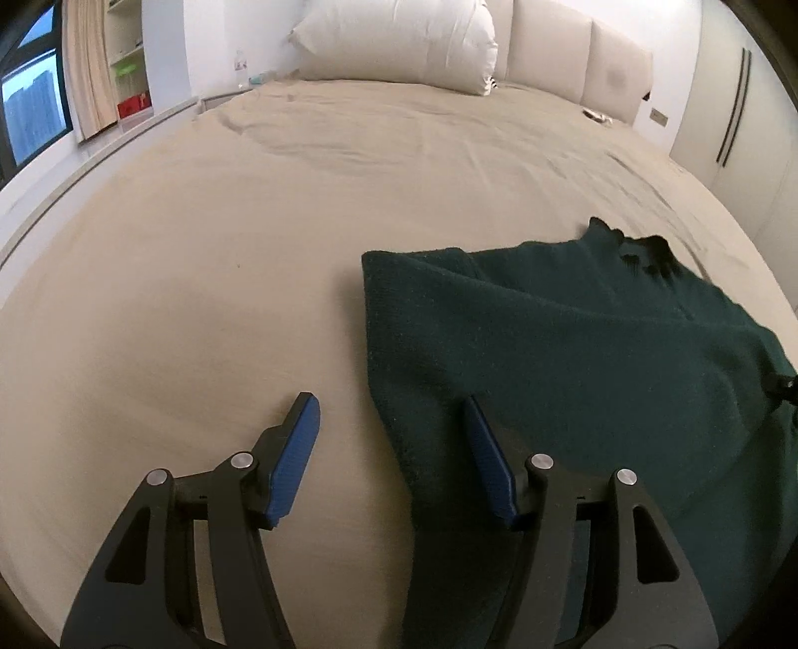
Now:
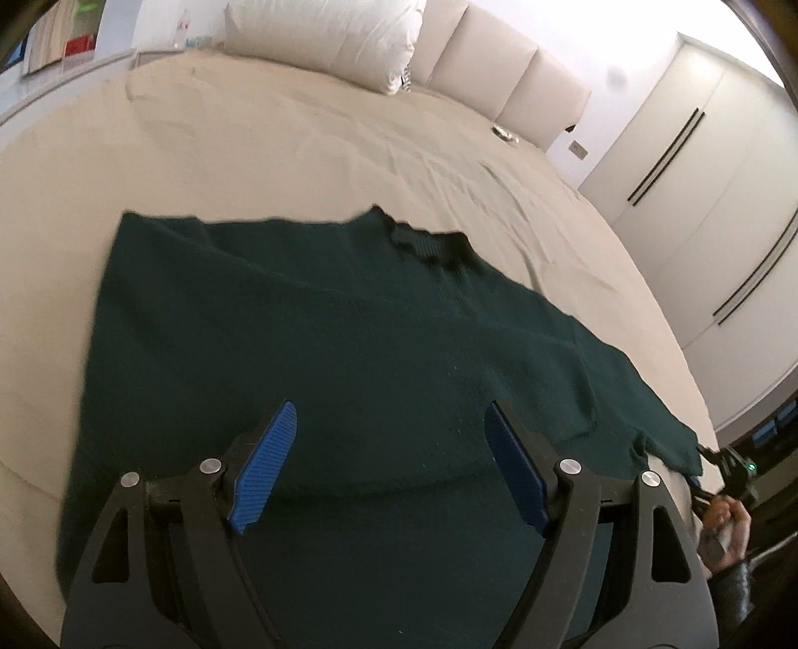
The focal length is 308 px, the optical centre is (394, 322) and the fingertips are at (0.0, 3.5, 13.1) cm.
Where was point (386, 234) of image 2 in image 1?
[617, 248]
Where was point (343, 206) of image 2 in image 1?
[560, 221]
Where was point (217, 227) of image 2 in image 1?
[485, 257]
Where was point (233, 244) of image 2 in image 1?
[512, 276]
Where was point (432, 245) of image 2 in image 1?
[645, 254]
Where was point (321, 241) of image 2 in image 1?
[578, 263]
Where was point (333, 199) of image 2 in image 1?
[550, 215]
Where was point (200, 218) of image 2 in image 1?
[463, 249]
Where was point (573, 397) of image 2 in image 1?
[760, 382]
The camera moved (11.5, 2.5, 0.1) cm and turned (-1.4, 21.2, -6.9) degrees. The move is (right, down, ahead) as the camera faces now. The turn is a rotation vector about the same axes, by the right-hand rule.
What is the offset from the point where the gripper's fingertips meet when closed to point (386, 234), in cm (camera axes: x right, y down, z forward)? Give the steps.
In image 1: (617, 248)
Lens distortion: too large to triangulate
Depth by eye ≈ 27.2 cm
Right of the camera ≈ -0.7 cm
Down from the camera ≈ -8.0 cm
Offset = (right, down, depth) − fingertips = (-0.7, -8.0, 27.2) − (0.0, 3.5, 13.1) = (-0.7, -11.5, 14.1) cm
Is that point where the fingertips would close? no
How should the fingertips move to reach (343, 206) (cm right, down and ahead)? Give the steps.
In image 1: (560, 221)
Lens distortion: too large to triangulate
Depth by eye ≈ 28.6 cm
Right of the camera ≈ -5.0 cm
Down from the camera ≈ -11.3 cm
Offset = (right, down, depth) − fingertips = (-5.0, -11.3, 28.6) − (0.0, 3.5, 13.1) = (-5.0, -14.8, 15.5) cm
Is that point where the fingertips would close? no
